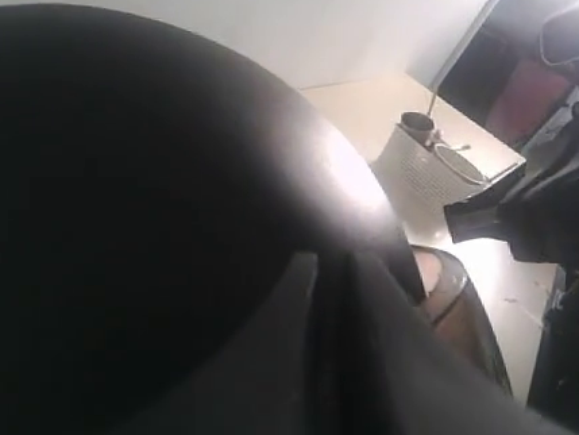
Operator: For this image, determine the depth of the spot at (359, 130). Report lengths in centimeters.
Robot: 134.0 cm.
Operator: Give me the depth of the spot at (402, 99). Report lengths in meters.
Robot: 1.684 m.
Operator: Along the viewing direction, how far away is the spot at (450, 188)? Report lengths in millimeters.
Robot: 1185 mm.
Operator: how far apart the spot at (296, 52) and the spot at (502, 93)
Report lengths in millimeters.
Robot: 2764 mm.
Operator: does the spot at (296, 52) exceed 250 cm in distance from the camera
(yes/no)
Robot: No.
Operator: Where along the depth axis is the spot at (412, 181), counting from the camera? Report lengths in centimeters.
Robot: 122.1 cm.
